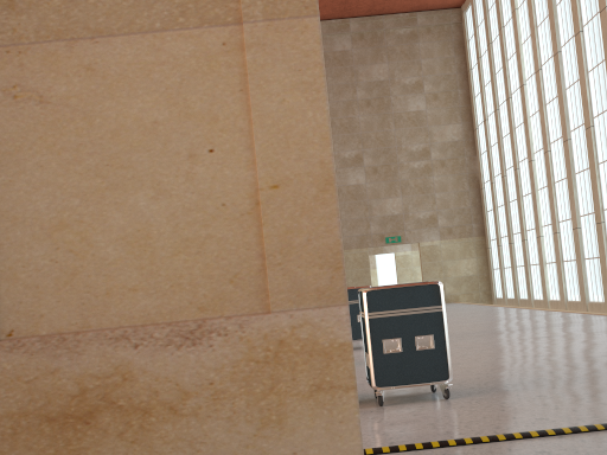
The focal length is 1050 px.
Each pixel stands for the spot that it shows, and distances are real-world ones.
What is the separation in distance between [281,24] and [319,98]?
60cm

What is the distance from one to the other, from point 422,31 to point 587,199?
2520 cm

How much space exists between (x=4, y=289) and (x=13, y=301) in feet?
0.35

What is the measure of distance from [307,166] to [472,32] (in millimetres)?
54481

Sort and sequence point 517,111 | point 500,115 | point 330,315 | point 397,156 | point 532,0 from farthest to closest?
point 397,156 → point 500,115 → point 517,111 → point 532,0 → point 330,315

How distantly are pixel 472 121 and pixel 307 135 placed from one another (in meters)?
55.5

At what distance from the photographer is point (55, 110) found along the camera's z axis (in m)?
7.48

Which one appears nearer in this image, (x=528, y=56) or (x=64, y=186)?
(x=64, y=186)

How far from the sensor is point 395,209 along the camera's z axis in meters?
61.5

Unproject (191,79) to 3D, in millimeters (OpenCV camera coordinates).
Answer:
(-794, -1048, 7487)

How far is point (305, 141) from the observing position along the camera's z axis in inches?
293

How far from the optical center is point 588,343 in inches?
804

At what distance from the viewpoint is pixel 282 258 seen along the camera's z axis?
24.2 feet

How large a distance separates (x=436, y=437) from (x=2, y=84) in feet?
17.9

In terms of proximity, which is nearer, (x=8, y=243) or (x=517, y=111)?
(x=8, y=243)

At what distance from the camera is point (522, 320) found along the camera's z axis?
1258 inches

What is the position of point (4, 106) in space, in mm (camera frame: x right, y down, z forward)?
(-2110, -857, 7477)

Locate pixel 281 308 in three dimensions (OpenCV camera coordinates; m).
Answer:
(-0.15, 0.57, 7.36)

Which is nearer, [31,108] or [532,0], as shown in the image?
[31,108]

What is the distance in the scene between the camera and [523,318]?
3342 cm

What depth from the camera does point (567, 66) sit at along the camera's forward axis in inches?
1595

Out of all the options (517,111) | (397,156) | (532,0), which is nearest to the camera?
(532,0)

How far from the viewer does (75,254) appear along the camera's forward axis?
24.3 feet
